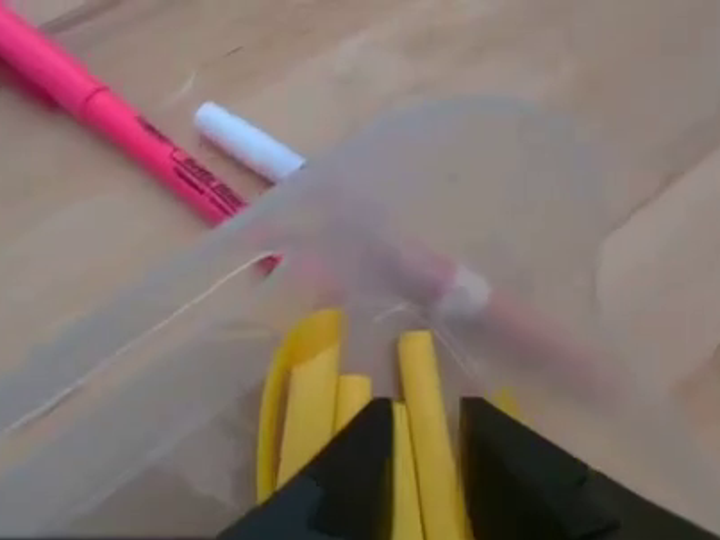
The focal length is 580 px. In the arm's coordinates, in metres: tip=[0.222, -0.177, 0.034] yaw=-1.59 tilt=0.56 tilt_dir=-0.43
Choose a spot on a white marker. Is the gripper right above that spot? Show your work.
White marker: at (249, 138)
Where the gripper would land: (404, 428)
Gap right in the picture: about -0.035 m
Gap up in the picture: about 0.077 m
Picture right, in the arm's axes = (cos(yaw), sin(yaw)) = (cos(-1.59), sin(-1.59)) = (-0.019, -1.000)
Picture up, in the arm's axes = (-sin(yaw), cos(yaw)) = (1.000, -0.019)
Move = gap right * picture right + gap up * picture up = -0.035 * (-0.019, -1.000) + 0.077 * (1.000, -0.019) = (0.078, 0.034) m
New position = tip + move = (0.222, -0.177) + (0.078, 0.034) = (0.300, -0.143) m
Length of the move = sqrt(0.078^2 + 0.034^2) = 0.085 m
Lined up (within 0.02 m)? 0.085 >= 0.02, so no
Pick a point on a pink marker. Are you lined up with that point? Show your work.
Pink marker: at (70, 79)
Where the gripper would land: (404, 428)
Gap right in the picture: about -0.081 m
Gap up in the picture: about 0.089 m
Picture right, in the arm's axes = (cos(yaw), sin(yaw)) = (cos(-1.59), sin(-1.59)) = (-0.019, -1.000)
Picture up, in the arm's axes = (-sin(yaw), cos(yaw)) = (1.000, -0.019)
Move = gap right * picture right + gap up * picture up = -0.081 * (-0.019, -1.000) + 0.089 * (1.000, -0.019) = (0.091, 0.079) m
New position = tip + move = (0.222, -0.177) + (0.091, 0.079) = (0.313, -0.098) m
Length of the move = sqrt(0.091^2 + 0.079^2) = 0.121 m
Lined up (within 0.02 m)? 0.121 >= 0.02, so no
